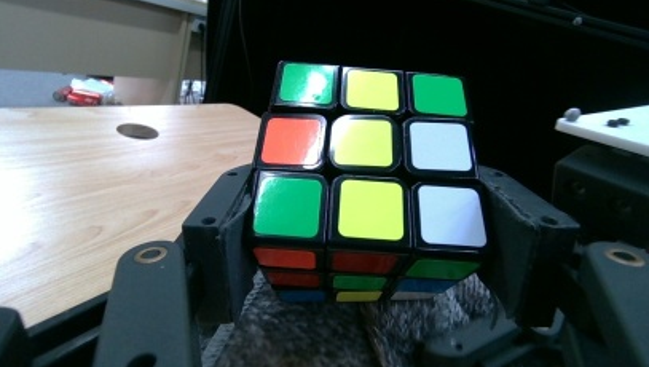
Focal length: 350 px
The surface at column 157, row 192 is farther from the camera than the surface at column 381, row 251 by 26.4 cm.
In the depth comparison of the surface at column 493, row 10 and the surface at column 133, row 90, the closer one is the surface at column 493, row 10.
In terms of distance to the camera, between the surface at column 150, row 99 and the surface at column 45, row 150 the larger belongs to the surface at column 150, row 99.
